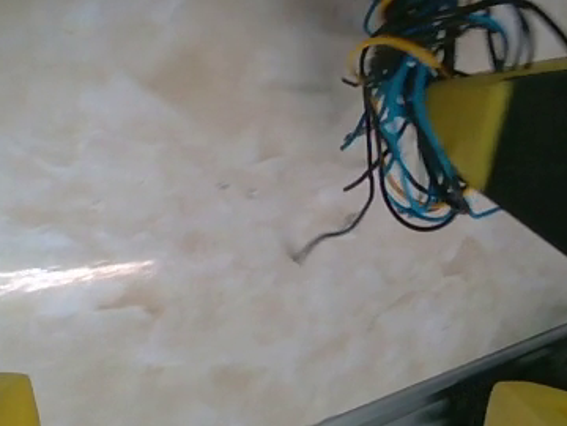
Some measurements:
The spot at pixel <229, 54> is less than 4 in from camera, true? Answer yes or no. no
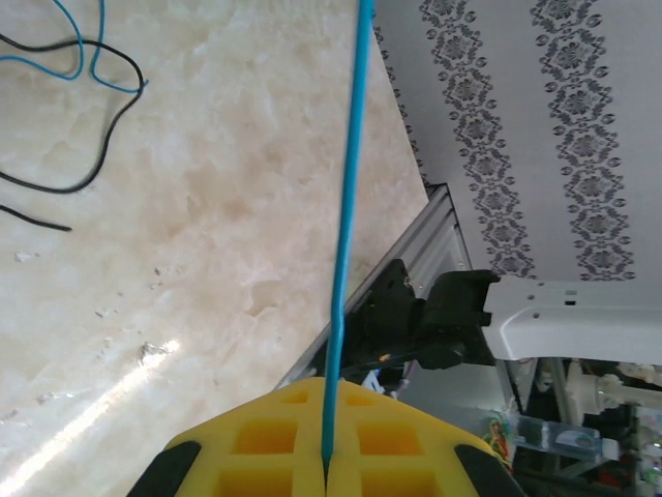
The spot at pixel <635, 105> is less than 8.9 in from camera, true? Answer yes or no. no
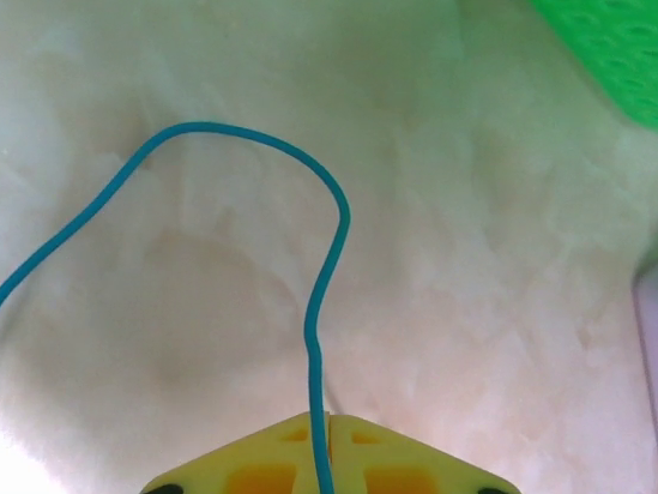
The spot at pixel <646, 34> is less than 5 in from camera, true? Answer yes or no. yes
